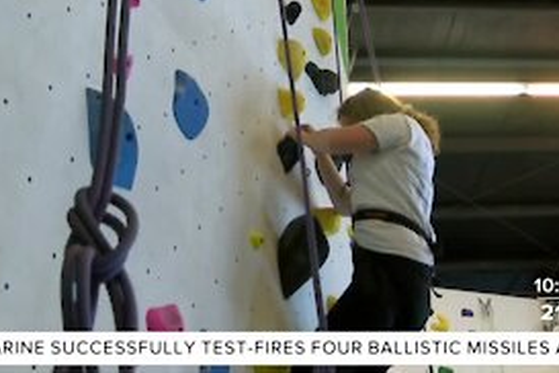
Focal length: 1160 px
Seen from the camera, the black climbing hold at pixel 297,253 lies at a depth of 4.81 m.
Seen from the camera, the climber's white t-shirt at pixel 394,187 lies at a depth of 4.94 m.
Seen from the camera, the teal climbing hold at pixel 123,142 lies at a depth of 4.05 m.
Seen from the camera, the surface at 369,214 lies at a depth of 4.90 m.
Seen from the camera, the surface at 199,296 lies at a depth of 4.23 m.
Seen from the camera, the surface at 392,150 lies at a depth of 5.00 m.
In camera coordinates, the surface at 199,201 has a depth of 4.37 m.
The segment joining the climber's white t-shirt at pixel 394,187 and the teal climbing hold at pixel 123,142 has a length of 1.42 m.
